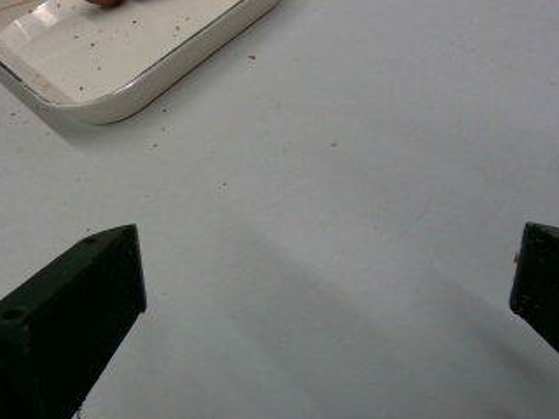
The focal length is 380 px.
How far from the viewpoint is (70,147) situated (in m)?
0.175

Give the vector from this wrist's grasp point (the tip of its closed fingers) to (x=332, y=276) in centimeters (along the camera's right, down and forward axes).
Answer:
(0.5, 1.5, 1.1)

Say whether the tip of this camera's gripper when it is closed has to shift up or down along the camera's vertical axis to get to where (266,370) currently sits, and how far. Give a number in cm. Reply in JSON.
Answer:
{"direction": "down", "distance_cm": 4.1}

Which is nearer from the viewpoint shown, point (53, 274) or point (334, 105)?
point (53, 274)

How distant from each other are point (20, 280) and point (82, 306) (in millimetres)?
93

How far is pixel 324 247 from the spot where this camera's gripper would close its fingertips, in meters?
0.018

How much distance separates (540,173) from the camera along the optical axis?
0.426 ft

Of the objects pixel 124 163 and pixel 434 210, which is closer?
pixel 434 210

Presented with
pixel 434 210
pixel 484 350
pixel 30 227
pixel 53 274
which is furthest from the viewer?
pixel 30 227

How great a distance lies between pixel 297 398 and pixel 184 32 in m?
0.185

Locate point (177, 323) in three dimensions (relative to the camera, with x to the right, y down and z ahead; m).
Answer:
(-0.033, 0.037, 0.123)

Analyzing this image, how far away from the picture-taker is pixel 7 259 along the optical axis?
0.147 metres

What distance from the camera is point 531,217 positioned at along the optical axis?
0.122 meters

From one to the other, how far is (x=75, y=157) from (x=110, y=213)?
0.039m

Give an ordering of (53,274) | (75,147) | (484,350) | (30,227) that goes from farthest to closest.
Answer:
(75,147)
(30,227)
(484,350)
(53,274)

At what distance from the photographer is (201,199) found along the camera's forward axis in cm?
14.8

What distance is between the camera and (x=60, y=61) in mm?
207

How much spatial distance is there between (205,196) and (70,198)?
0.058 meters

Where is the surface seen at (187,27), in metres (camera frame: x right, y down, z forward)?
(-0.049, -0.098, 0.205)

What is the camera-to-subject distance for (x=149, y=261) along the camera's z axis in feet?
0.450

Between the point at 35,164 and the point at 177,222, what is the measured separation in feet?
0.264

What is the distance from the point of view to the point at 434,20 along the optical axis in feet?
0.596

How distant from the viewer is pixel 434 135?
0.479 ft

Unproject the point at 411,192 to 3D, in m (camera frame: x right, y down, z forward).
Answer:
(0.047, -0.006, 0.135)

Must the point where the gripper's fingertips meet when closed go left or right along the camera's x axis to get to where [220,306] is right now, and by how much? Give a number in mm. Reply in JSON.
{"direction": "left", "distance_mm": 31}

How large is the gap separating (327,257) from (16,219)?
0.128 meters

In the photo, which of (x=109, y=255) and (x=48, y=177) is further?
(x=48, y=177)
